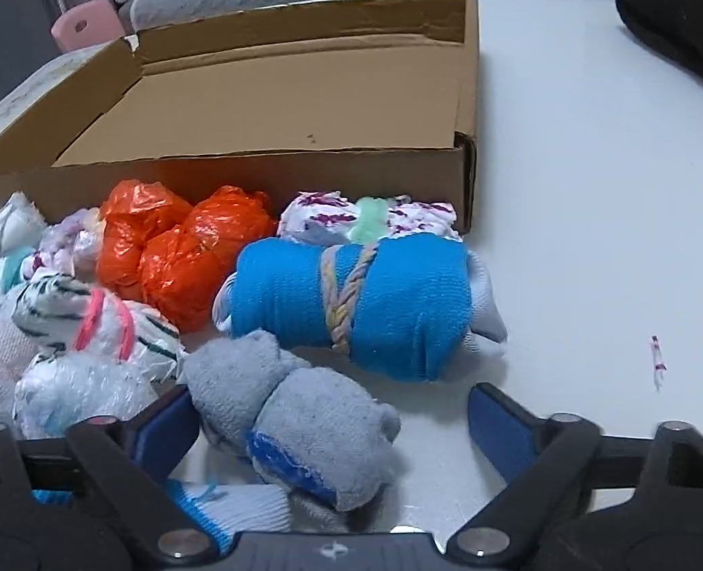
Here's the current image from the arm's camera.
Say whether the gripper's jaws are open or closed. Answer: open
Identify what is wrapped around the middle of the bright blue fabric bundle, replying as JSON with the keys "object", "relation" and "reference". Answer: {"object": "braided band", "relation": "wrapped around", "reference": "bright blue fabric bundle"}
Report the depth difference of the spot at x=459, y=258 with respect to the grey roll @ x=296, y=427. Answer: 3.5 centimeters.
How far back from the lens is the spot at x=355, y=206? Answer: 19.1 centimeters.
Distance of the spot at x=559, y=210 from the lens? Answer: 22.0 centimeters.
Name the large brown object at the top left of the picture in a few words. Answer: cardboard box
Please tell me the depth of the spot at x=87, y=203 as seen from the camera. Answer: 24.3 centimeters.
